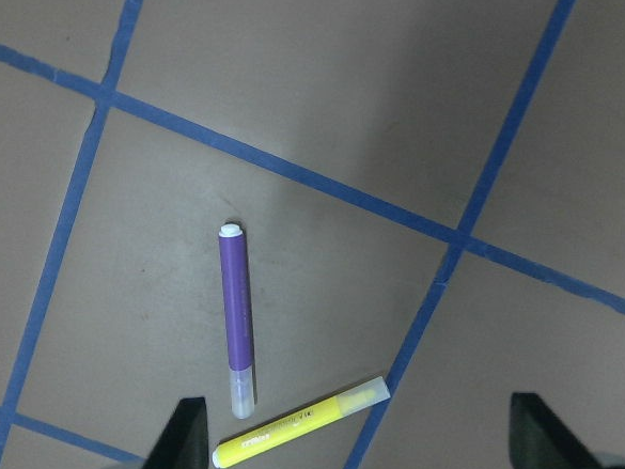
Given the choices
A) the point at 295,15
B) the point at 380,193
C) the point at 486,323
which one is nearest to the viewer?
the point at 295,15

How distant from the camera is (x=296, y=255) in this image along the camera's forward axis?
32.6cm

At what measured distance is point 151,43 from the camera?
0.968 ft

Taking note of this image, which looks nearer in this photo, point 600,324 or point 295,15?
point 295,15

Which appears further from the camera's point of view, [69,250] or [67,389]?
[67,389]

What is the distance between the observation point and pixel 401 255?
1.069 feet

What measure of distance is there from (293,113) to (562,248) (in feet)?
0.647

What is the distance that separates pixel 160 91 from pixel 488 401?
303 millimetres

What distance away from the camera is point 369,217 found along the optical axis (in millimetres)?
320

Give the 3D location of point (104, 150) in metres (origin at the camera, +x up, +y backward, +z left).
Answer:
(0.053, -0.309, 0.130)

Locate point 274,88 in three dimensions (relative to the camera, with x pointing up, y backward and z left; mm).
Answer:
(89, -301, 23)

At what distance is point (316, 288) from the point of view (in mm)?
331

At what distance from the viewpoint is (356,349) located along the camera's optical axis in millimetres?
341

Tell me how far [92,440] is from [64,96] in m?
0.239

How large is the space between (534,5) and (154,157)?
9.78 inches

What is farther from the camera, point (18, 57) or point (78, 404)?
point (78, 404)

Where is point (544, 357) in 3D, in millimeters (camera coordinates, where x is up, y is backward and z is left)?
(-86, -344, -161)

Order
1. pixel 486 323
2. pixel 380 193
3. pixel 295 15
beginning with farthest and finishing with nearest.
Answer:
pixel 486 323, pixel 380 193, pixel 295 15

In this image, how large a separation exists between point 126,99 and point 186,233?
90mm

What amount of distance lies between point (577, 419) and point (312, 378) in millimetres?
194

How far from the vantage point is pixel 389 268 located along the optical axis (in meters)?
0.328

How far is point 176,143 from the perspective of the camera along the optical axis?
1.012 ft

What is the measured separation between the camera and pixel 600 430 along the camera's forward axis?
35.8cm
